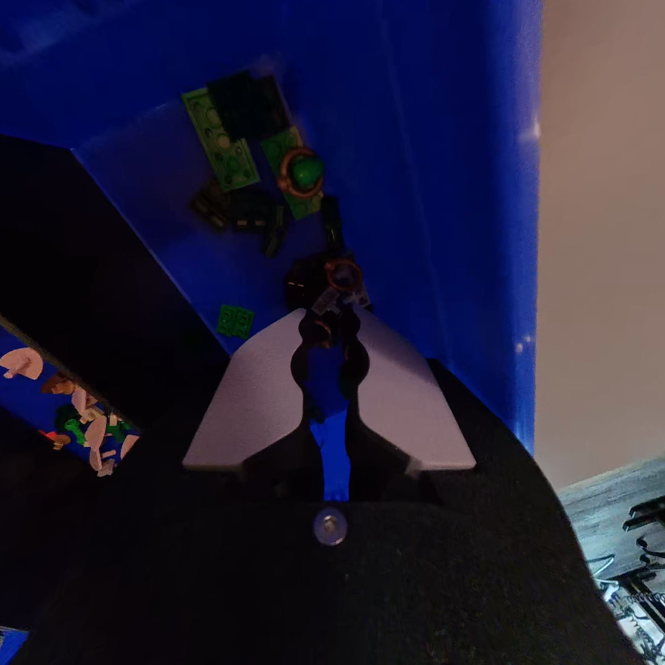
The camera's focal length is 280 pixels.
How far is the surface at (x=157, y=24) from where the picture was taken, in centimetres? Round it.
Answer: approximately 7 centimetres
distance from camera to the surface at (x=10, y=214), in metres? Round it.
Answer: approximately 0.07 metres
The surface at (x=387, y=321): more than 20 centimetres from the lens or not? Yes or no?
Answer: no
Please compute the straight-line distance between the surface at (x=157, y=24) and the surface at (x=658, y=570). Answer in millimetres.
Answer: approximately 4264 millimetres
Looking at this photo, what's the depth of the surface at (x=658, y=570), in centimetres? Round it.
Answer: approximately 241 centimetres
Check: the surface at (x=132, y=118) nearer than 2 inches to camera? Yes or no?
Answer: no
